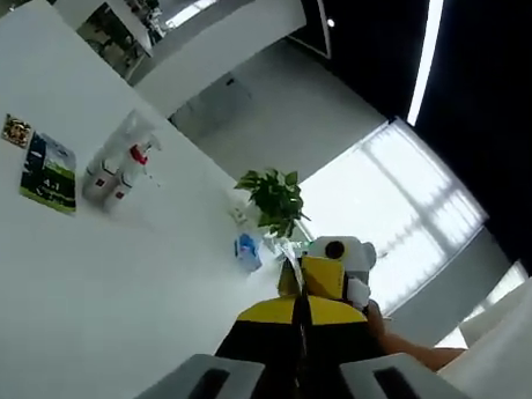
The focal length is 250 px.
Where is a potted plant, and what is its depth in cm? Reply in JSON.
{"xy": [274, 198], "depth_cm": 114.2}
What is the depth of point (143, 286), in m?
0.343
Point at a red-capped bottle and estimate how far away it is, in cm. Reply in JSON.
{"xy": [135, 163], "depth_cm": 36.9}
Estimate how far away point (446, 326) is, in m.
1.886
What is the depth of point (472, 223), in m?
2.208
